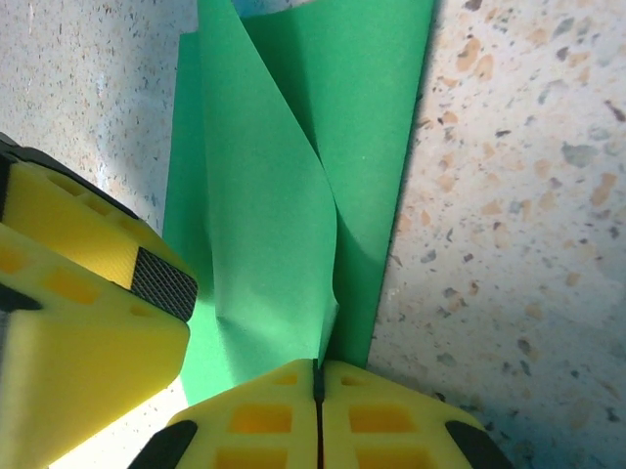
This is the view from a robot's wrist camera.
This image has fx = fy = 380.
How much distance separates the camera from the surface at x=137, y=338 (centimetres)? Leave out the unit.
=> 7.7
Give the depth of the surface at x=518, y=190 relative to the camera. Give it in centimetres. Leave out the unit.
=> 6.5
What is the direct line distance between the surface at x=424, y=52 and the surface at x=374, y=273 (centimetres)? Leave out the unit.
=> 4.6
